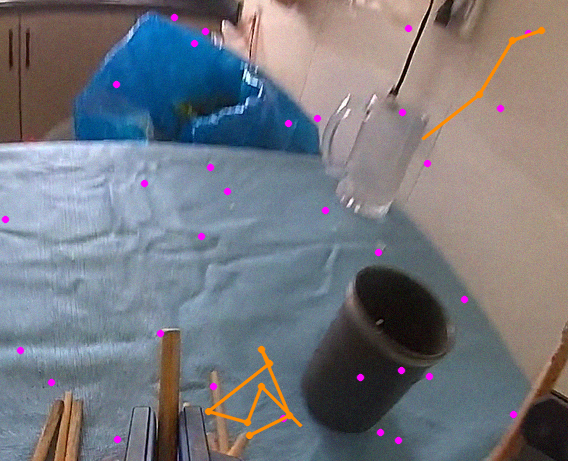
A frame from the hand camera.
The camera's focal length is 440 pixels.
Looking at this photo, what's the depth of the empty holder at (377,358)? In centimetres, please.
25.4 centimetres
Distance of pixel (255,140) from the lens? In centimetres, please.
68.3 centimetres
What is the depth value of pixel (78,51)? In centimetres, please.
121.3 centimetres
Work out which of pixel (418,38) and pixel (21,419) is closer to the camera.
Pixel (21,419)
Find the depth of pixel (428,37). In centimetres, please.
70.6 centimetres
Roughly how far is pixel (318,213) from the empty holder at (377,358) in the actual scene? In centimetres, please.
30.8 centimetres
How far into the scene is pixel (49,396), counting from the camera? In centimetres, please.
23.8 centimetres
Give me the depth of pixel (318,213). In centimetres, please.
54.6 centimetres
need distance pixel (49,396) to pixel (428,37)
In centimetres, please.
78.1 centimetres
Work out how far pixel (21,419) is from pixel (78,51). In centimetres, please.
131.3 centimetres
